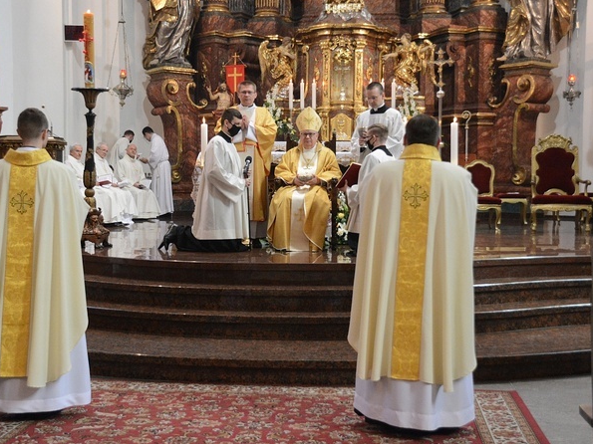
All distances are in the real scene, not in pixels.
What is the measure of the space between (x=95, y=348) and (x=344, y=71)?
28.0ft

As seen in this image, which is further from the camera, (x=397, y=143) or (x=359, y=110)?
(x=359, y=110)

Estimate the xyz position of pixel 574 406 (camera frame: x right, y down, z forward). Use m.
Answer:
(1.72, 1.15, 4.92)

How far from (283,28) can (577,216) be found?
6441 millimetres

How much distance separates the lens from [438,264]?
4.22 meters

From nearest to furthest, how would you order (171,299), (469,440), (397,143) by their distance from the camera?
(469,440), (171,299), (397,143)

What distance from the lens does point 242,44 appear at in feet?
47.8

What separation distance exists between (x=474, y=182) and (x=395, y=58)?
312 centimetres

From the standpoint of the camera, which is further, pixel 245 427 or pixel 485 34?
pixel 485 34

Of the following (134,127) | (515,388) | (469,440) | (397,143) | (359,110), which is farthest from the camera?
(134,127)

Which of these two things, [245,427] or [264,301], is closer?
[245,427]

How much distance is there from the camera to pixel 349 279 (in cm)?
647

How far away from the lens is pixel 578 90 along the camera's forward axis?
13817 millimetres

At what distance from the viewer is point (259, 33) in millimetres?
14593

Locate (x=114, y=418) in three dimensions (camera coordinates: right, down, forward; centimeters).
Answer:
(-105, 113, 451)

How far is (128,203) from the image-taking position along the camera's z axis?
12.5 m

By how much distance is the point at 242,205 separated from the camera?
780cm

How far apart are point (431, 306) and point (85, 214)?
6.75 feet

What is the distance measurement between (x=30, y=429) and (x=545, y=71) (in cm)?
1145

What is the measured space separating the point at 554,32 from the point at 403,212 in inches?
414

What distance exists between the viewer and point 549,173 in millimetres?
11709

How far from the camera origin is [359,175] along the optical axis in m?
7.33

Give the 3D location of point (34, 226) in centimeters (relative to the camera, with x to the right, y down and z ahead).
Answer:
(-149, 3, 446)
